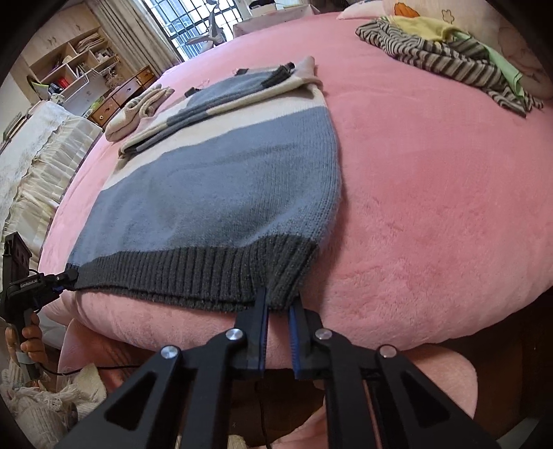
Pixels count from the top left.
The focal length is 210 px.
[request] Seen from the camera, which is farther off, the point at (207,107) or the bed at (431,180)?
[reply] point at (207,107)
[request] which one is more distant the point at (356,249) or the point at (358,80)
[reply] point at (358,80)
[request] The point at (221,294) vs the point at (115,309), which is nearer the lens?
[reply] point at (221,294)
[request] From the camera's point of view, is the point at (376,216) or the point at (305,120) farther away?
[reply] point at (305,120)
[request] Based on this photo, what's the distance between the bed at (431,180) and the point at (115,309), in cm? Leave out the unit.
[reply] 32.9
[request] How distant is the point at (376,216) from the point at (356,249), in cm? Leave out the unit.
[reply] 2.7
